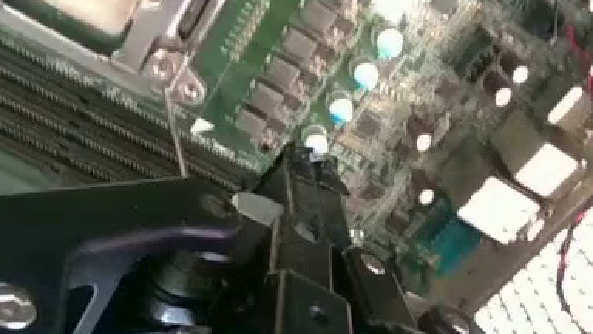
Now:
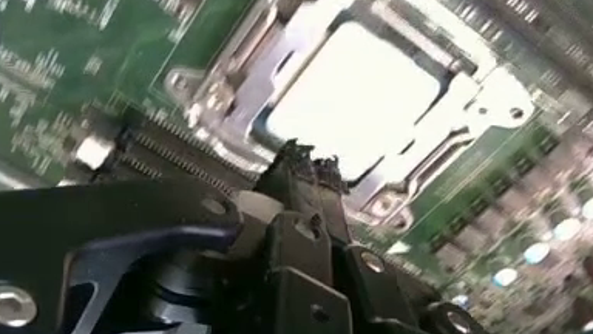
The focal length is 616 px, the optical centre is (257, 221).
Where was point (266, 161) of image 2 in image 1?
[25, 27]
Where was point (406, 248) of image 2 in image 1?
[211, 124]
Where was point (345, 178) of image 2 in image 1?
[108, 36]
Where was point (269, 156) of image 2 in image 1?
[26, 20]
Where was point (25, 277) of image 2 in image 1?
on the gripper
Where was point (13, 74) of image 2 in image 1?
out of view
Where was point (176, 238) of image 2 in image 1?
on the gripper
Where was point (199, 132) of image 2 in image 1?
out of view
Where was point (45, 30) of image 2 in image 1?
out of view
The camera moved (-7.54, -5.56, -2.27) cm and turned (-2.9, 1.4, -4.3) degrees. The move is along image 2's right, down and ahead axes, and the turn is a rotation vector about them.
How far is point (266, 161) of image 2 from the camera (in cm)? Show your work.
In image 1: (25, 27)
Lens distortion: small
With the camera's turn undone = (25, 27) rotated by (2.9, -1.4, 4.3) degrees = (20, -28)
Shift in x = 20 − 266 = -246 px
Pixels from centre = 20 − 257 = -237 px
Depth = (focal length × move right − pixels from centre × move ahead) / shift = (616 × (-7.54) − (-237) × (-2.27)) / (-246) = (-4644.64 − 537.99) / (-246) = -5182.63 / (-246) = 21.1 cm
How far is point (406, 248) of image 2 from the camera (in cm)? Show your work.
In image 1: (211, 124)
Lens distortion: small
With the camera's turn undone = (211, 124) rotated by (2.9, -1.4, 4.3) degrees = (204, 88)
Shift in x = 204 − 406 = -202 px
Pixels from centre = 204 − 257 = -53 px
Depth = (focal length × move right − pixels from centre × move ahead) / shift = (616 × (-7.54) − (-53) × (-2.27)) / (-202) = (-4644.64 − 120.31) / (-202) = -4764.95 / (-202) = 23.6 cm
